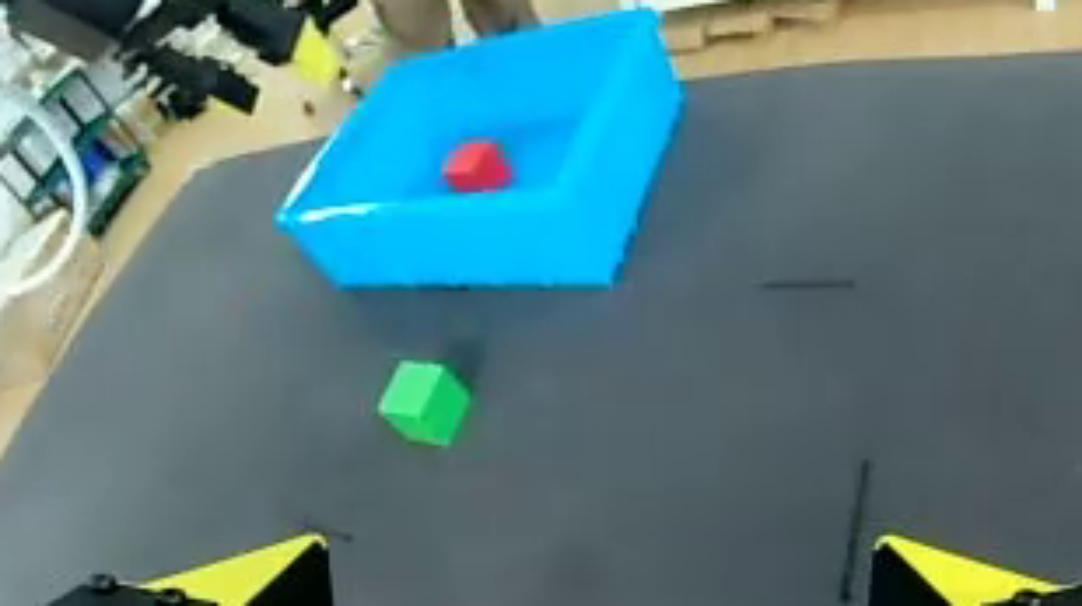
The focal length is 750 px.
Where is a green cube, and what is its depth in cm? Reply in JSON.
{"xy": [418, 401], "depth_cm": 35.2}
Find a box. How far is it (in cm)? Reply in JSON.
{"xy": [579, 215], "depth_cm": 36.2}
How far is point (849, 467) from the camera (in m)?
0.28
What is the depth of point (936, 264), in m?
0.32
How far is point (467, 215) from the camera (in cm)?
37.1
